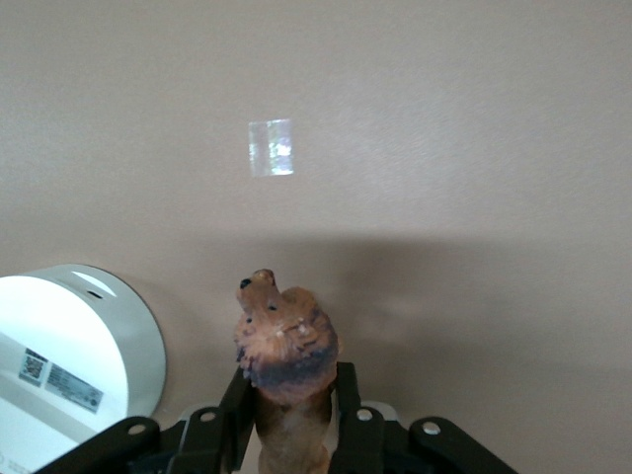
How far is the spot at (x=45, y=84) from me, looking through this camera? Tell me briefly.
The range from the camera to the spot at (x=45, y=84) is 8.9 in.
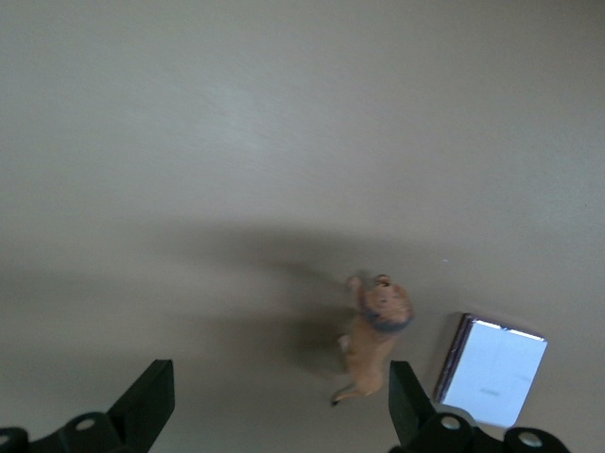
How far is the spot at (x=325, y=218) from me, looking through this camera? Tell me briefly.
The range from the camera to the spot at (x=325, y=218) is 11.5 in.
